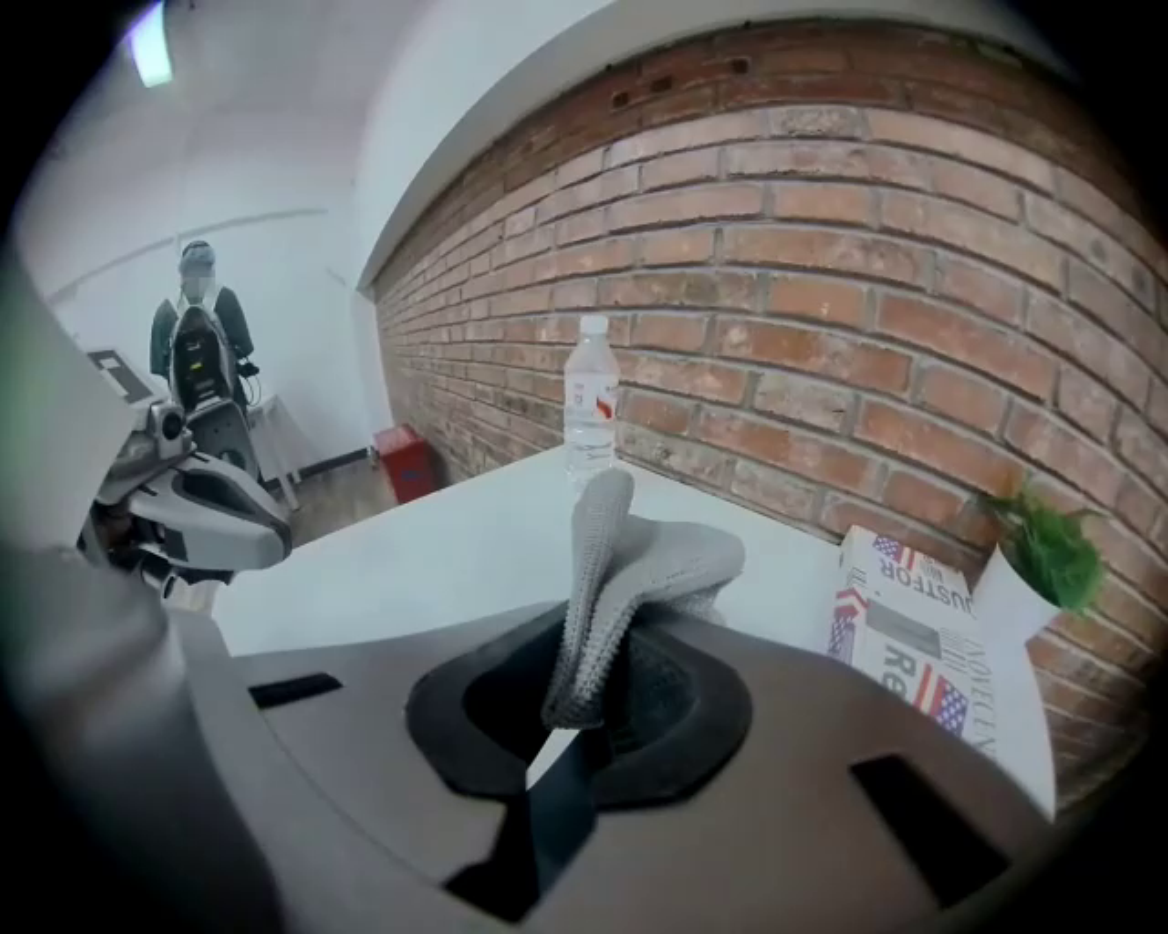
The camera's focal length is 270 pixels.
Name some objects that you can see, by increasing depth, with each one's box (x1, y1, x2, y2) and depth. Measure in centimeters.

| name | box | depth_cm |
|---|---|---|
| clear plastic bottle | [564, 314, 619, 489] | 30.5 |
| red box | [374, 425, 436, 503] | 109.1 |

